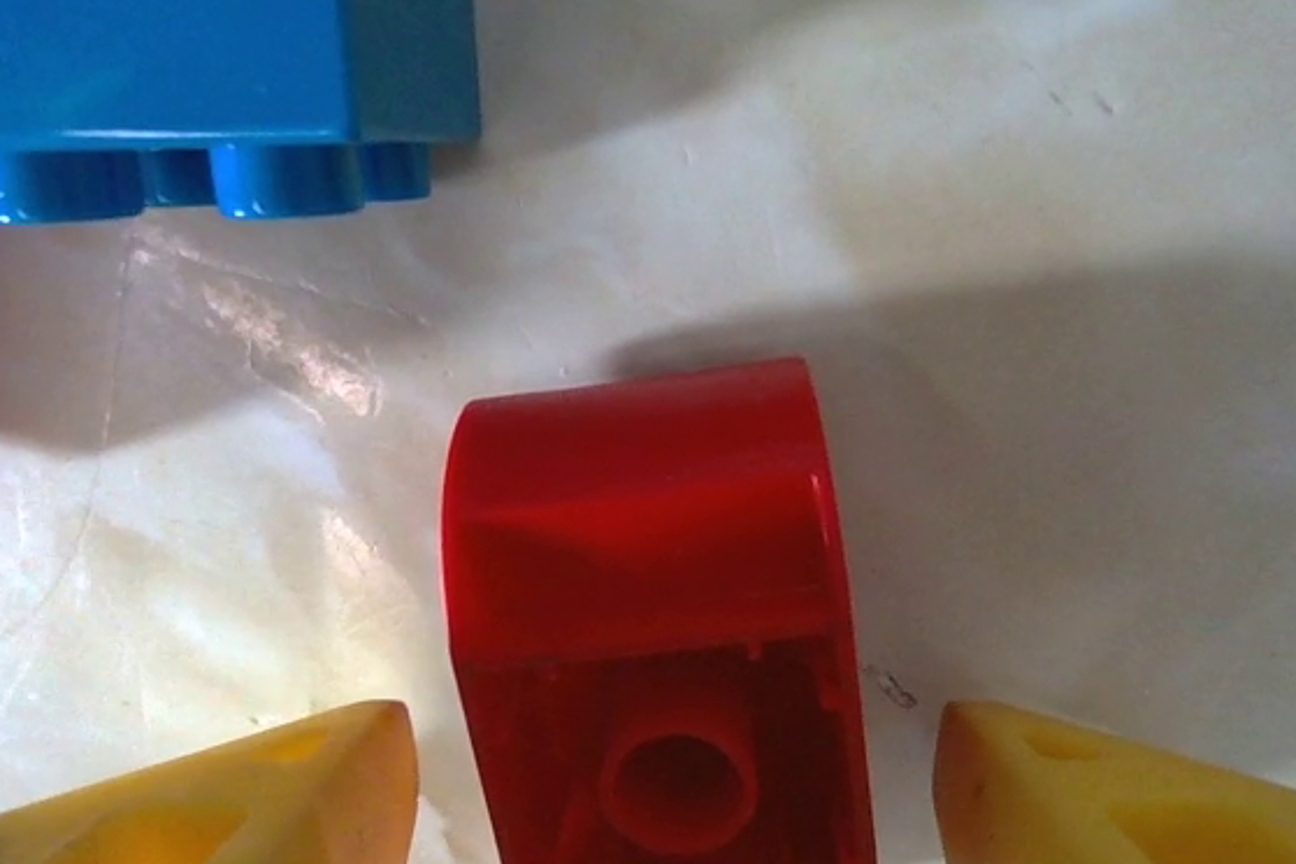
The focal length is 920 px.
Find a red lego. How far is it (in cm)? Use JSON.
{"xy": [649, 600], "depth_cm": 7.4}
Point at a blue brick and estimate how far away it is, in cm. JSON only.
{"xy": [193, 19], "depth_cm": 5.2}
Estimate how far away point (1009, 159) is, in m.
0.082
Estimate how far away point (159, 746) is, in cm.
10.2
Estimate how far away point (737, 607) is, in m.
0.073
